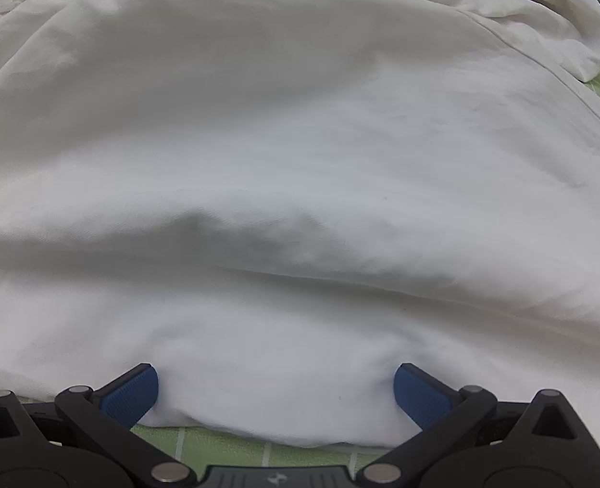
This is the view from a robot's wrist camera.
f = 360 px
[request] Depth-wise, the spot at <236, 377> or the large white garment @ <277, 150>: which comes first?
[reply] spot at <236, 377>
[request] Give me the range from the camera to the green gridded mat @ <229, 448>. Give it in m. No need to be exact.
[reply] 0.12
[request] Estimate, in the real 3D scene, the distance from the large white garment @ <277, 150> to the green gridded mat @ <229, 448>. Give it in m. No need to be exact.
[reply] 0.13
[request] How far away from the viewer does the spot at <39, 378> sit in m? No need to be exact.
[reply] 0.12
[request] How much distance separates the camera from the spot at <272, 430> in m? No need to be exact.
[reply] 0.12
